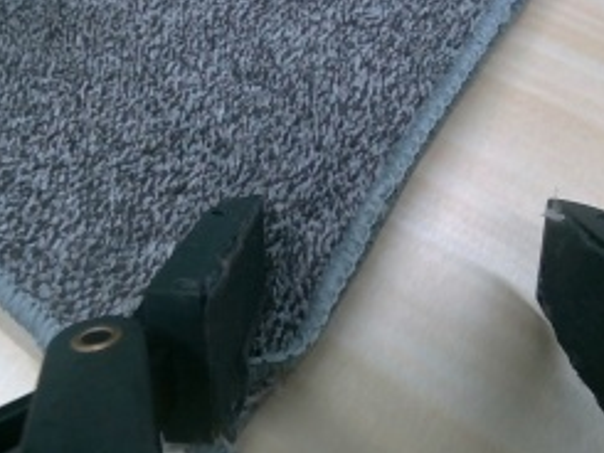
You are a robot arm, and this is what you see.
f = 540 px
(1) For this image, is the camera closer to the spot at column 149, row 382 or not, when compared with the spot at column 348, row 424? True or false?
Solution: True
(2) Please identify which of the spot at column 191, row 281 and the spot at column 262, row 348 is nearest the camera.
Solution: The spot at column 191, row 281, I think.
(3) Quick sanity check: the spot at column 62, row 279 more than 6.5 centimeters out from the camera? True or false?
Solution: True
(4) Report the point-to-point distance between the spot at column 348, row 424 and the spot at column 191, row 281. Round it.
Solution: They're about 5 centimeters apart.
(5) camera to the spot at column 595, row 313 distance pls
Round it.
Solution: That's 7 centimeters.
